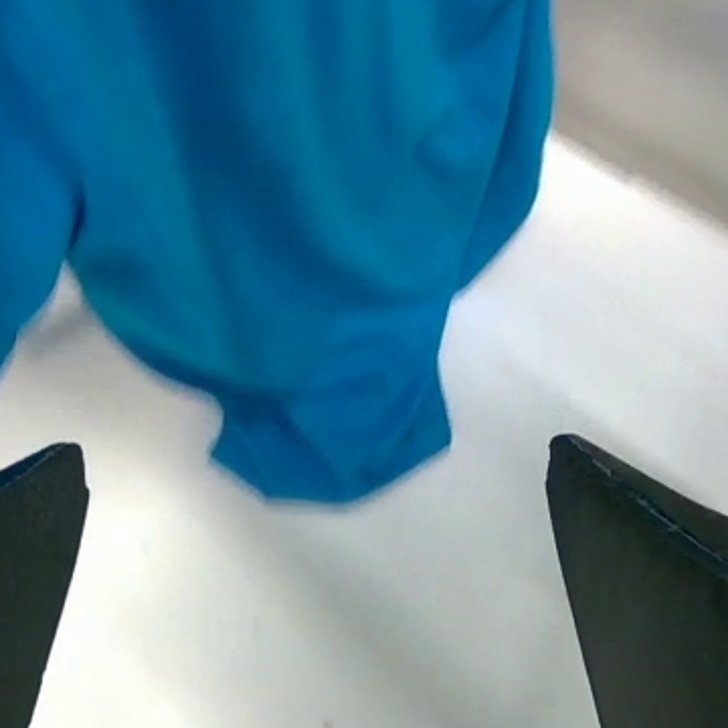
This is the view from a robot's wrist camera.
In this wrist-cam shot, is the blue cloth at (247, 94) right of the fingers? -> no
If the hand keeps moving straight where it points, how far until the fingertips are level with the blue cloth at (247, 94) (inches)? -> approximately 9.4 in
